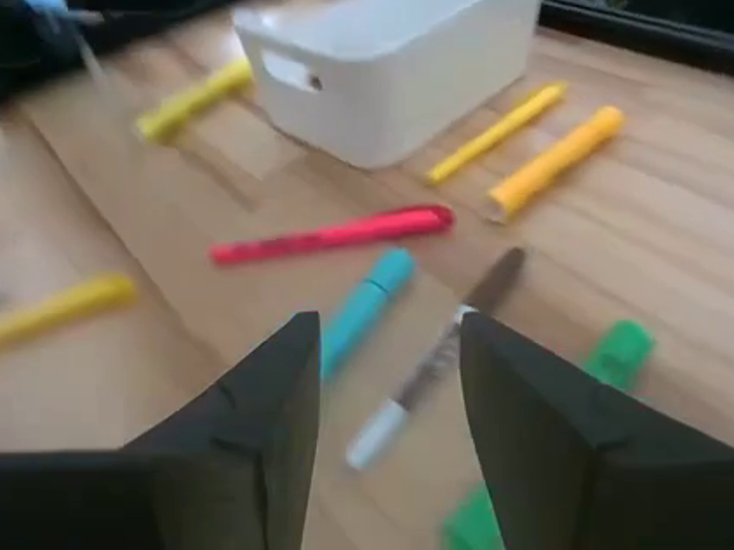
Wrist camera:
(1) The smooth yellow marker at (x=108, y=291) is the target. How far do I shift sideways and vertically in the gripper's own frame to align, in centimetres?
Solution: left: 13.7 centimeters; down: 7.8 centimeters
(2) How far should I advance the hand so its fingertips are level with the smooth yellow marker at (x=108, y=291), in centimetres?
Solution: approx. 18.0 centimeters
